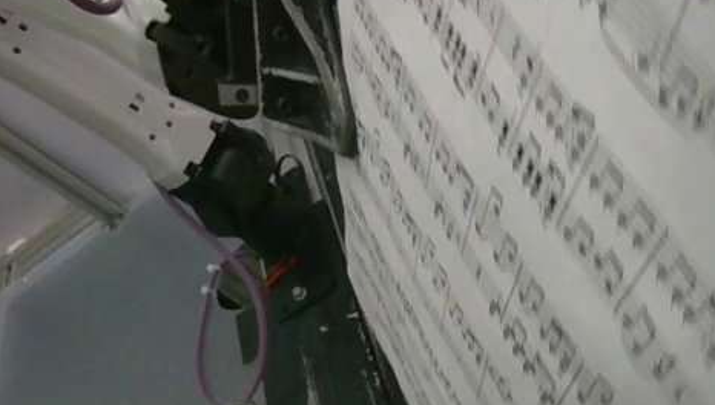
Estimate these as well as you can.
Give the 3D distance separating the surface at (310,180) and the surface at (266,8).
(A) 47cm
(B) 168cm
(C) 89cm
A
the depth at the surface at (310,180)?
(A) 76cm
(B) 129cm
(C) 218cm
(D) 370cm
A
Please report the distance between the lens and the surface at (36,140).
(A) 59cm
(B) 91cm
B
Of the surface at (280,6) and the surface at (29,103), which has the smaller depth?
(A) the surface at (29,103)
(B) the surface at (280,6)
B
Which one is more in the foreground, the surface at (204,316) or the surface at (39,301)?
(A) the surface at (39,301)
(B) the surface at (204,316)
B
